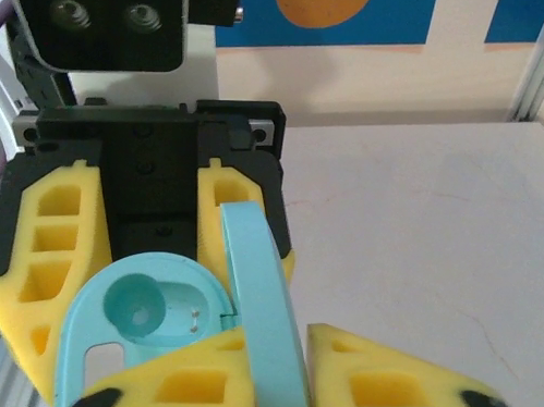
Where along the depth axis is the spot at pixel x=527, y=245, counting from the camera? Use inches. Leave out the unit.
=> 22.4
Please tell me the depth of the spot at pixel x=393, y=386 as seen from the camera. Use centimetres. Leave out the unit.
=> 7.1
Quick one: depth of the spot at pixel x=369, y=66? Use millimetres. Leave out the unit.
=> 756
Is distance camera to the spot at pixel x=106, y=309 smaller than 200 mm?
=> Yes
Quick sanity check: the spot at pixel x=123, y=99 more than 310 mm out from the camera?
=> No
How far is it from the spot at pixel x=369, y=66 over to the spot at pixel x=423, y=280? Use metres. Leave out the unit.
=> 0.411
